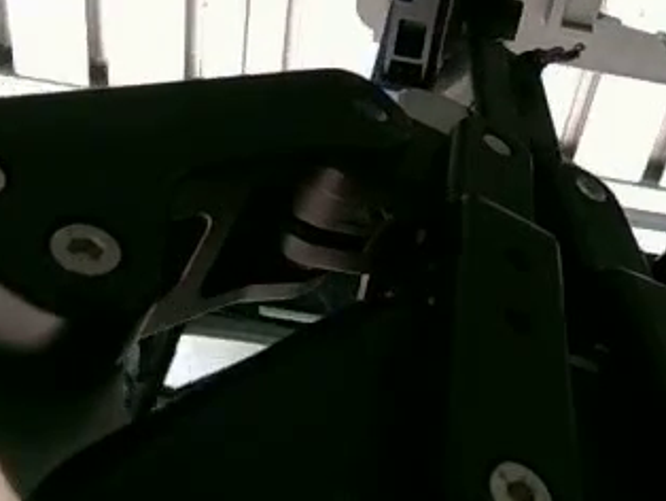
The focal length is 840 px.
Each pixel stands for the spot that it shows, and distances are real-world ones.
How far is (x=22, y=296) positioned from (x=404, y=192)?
52mm

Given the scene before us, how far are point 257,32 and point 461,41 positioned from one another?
19.3 centimetres

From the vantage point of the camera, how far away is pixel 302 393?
0.077m

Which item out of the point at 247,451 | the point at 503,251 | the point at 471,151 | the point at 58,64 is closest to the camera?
the point at 247,451

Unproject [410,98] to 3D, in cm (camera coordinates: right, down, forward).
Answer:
(1.2, -2.4, 12.9)

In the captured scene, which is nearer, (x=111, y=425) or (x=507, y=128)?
(x=111, y=425)

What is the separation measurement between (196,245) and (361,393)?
31mm

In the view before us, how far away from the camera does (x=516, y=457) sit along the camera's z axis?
0.069 metres

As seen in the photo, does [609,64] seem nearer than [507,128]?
No

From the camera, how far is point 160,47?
343 mm

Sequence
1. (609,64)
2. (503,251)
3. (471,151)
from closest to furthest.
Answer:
(503,251), (471,151), (609,64)

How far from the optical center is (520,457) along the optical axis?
0.069m

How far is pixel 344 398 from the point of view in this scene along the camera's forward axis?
0.078m

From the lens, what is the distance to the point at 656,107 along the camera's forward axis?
32.7cm

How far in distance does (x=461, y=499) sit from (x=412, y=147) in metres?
0.058

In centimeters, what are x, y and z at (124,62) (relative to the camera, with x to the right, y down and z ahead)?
(-8.6, -7.8, 35.0)

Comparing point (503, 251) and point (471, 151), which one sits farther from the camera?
point (471, 151)

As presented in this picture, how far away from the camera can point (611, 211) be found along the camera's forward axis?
119mm

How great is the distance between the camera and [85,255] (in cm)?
7.7

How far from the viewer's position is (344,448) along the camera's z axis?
74mm

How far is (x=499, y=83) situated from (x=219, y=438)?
9.0 cm

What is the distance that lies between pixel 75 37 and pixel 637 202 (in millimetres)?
247

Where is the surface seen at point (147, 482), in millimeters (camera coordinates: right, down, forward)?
(-13, 17, 66)
